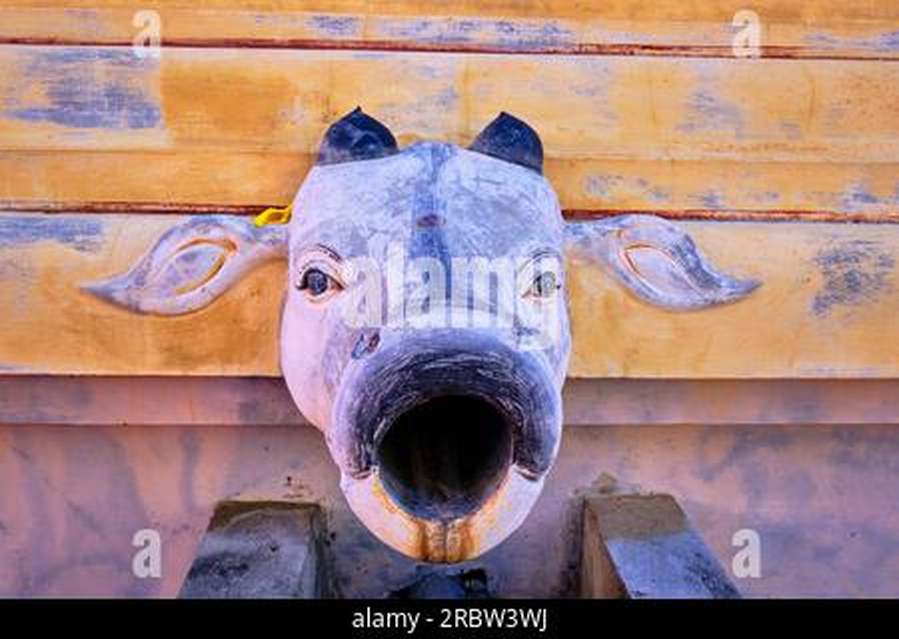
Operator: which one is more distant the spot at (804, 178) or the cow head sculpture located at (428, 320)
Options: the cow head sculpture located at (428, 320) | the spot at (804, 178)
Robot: the spot at (804, 178)
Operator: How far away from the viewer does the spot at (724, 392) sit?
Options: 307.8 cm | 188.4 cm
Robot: 188.4 cm
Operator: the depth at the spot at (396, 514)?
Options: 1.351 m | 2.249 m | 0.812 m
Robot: 1.351 m
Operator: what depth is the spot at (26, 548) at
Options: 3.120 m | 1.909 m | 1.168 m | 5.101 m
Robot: 1.909 m
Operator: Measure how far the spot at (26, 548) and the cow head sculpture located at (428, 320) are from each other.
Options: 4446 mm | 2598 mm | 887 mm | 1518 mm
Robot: 887 mm
